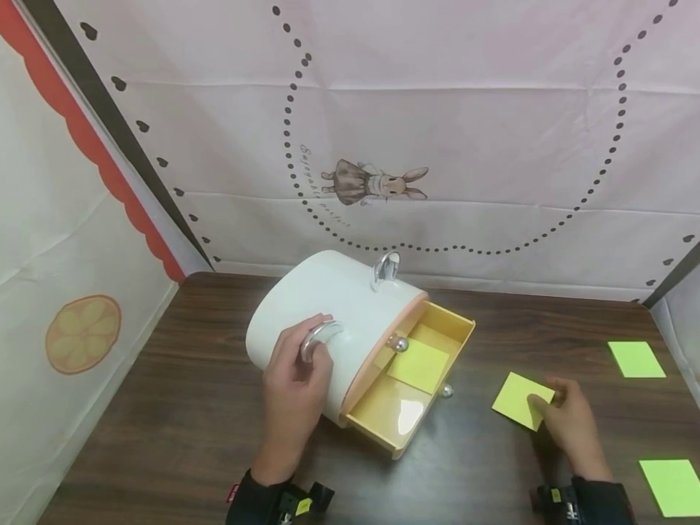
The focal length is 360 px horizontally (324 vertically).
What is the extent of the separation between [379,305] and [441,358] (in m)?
0.182

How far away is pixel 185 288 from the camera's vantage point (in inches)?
31.95

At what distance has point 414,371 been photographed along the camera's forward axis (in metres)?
0.534

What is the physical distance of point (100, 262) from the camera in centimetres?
59.2

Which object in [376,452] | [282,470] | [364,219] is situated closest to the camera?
[282,470]

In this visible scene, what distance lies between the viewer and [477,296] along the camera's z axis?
77.8 centimetres

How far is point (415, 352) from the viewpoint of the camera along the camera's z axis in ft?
1.806

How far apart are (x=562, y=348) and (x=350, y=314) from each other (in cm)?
45.7

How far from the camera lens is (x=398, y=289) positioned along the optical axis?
1.562 ft

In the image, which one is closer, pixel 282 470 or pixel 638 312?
pixel 282 470

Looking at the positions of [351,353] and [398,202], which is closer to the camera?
[351,353]

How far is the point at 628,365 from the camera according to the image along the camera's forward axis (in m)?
0.589

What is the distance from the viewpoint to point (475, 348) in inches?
25.80

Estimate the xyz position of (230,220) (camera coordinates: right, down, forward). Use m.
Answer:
(-0.220, -0.087, 0.688)

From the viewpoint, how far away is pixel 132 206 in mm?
651

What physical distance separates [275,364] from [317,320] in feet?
0.213

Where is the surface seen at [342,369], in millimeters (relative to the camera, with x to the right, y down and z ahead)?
(-9, 138, 414)

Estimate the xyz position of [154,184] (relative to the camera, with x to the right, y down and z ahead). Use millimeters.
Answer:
(-326, -145, 635)

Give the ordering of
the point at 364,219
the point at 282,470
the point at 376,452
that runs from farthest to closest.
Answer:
the point at 364,219 → the point at 376,452 → the point at 282,470

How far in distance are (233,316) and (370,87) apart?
0.539 meters

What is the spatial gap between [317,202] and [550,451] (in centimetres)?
58.0

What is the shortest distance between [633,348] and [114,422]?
36.15 inches
